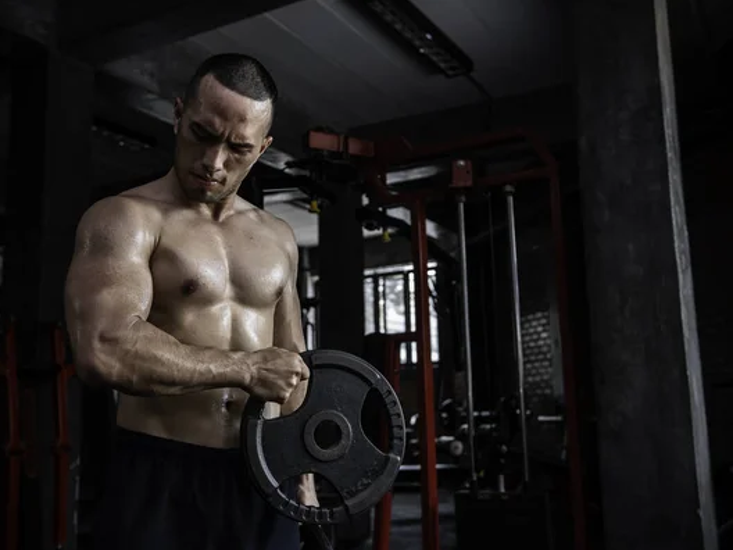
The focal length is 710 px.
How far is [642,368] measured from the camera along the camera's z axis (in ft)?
6.89

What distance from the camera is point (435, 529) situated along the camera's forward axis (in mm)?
2438

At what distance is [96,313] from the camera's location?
3.36 feet

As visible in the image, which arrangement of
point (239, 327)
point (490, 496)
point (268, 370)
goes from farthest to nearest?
point (490, 496) > point (239, 327) > point (268, 370)

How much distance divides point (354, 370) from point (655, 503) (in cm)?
132

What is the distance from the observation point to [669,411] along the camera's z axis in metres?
2.05

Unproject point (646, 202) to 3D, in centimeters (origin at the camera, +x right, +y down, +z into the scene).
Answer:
(84, -22, 214)

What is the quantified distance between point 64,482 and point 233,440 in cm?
206

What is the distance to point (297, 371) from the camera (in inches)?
42.0

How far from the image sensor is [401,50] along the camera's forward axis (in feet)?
13.7

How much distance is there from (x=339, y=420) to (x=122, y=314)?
1.19 feet

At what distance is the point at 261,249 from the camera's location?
1.33 metres

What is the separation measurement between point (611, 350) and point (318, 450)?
4.35ft

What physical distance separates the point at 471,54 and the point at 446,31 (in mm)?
328

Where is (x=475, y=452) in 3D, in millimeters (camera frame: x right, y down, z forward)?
(408, 663, 2678)

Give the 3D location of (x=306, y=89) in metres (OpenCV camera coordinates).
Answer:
(-0.39, -1.19, 4.60)

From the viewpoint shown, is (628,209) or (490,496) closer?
(628,209)

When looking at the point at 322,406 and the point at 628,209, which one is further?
the point at 628,209

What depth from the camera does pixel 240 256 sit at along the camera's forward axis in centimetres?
129

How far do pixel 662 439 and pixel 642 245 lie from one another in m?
0.57

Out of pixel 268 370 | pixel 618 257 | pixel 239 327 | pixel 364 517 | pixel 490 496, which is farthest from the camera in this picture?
pixel 364 517

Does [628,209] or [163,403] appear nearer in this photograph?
[163,403]

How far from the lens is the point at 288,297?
4.64 ft
